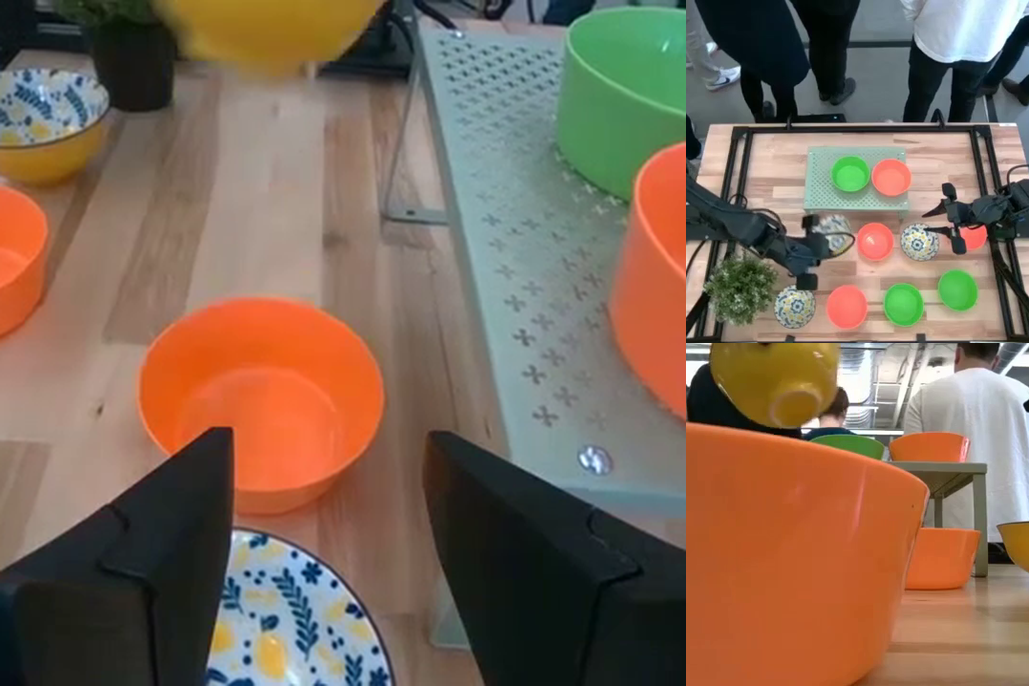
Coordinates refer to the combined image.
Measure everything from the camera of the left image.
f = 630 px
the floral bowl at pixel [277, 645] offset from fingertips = 8mm left, 142mm down, 95mm forward
